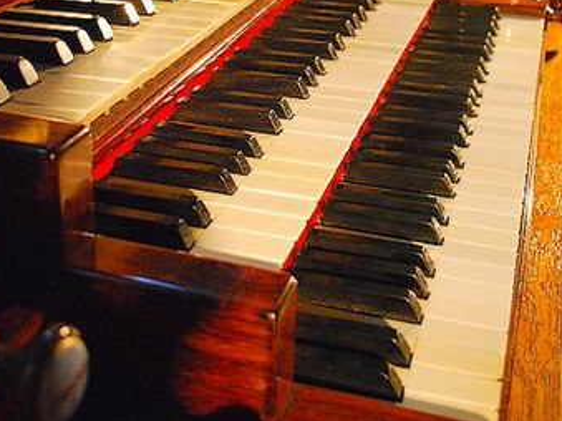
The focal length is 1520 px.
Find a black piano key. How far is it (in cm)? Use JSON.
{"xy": [362, 269], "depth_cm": 92.6}
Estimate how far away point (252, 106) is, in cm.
108.5
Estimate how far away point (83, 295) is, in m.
0.811
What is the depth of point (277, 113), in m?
1.083
